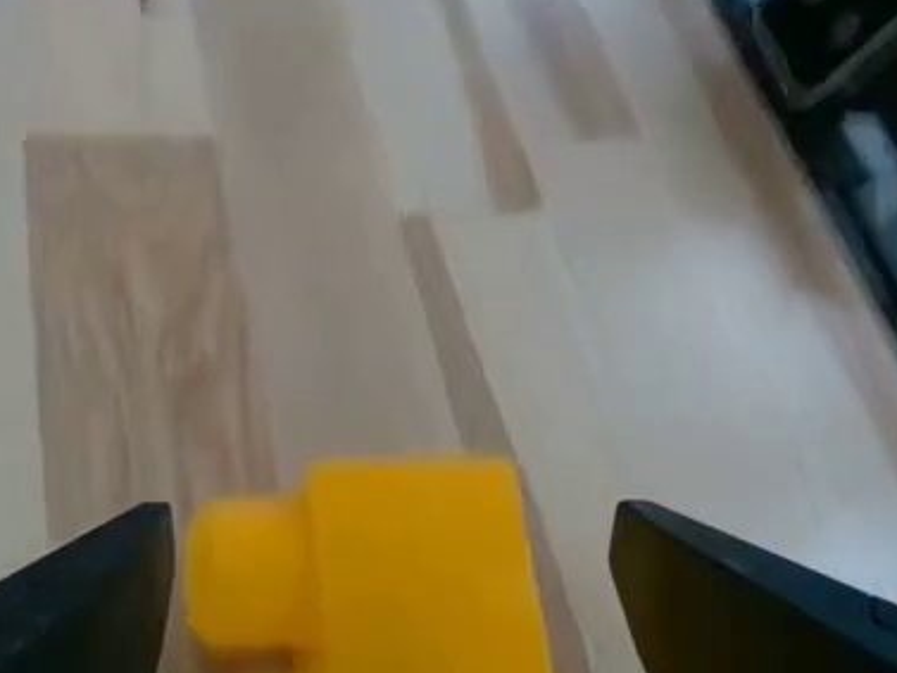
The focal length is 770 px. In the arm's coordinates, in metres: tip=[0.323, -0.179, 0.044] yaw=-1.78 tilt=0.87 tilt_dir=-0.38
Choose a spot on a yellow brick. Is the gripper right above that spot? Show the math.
Yellow brick: pixel (379, 636)
Going straight down, the gripper lands at: (384, 565)
Offset right in the image ~ 0.000 m
Offset up in the image ~ -0.010 m
Image right, in the arm's axes = (cos(yaw), sin(yaw)) = (cos(-1.78), sin(-1.78)) = (-0.208, -0.978)
Image up, in the arm's axes = (-sin(yaw), cos(yaw)) = (0.978, -0.208)
Move = offset right * image right + offset up * image up = 0.000 * (-0.208, -0.978) + (-0.010) * (0.978, -0.208) = (-0.010, 0.002) m
Goal = tip + move = (0.323, -0.179) + (-0.010, 0.002) = (0.313, -0.177) m
Length of the move = sqrt((-0.010)**2 + 0.002**2) = 0.010 m
Lined up (within 0.02 m)? 0.010 < 0.02, so yes
